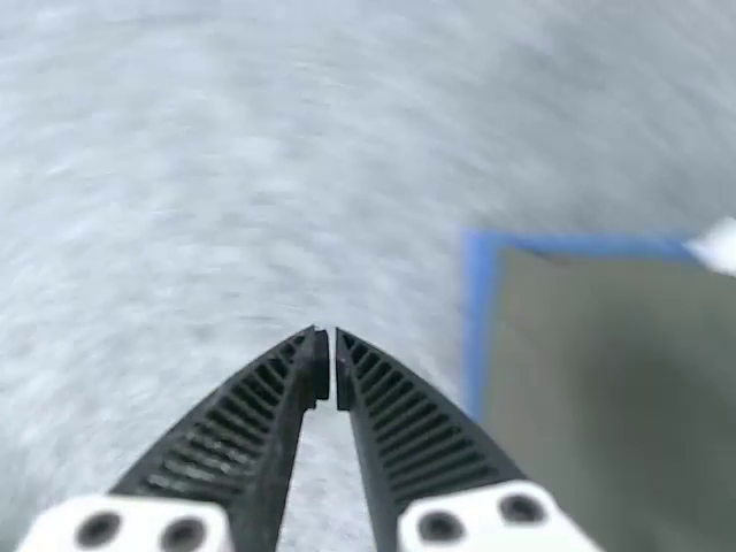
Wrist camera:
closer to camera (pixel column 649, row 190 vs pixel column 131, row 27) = pixel column 649, row 190
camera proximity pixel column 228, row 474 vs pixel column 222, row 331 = pixel column 228, row 474
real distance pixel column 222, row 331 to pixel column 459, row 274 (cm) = 14.4
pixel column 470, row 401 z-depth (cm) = 28.6
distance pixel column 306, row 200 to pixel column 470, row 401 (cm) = 14.8
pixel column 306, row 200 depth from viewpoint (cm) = 30.8
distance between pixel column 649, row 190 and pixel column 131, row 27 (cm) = 31.6
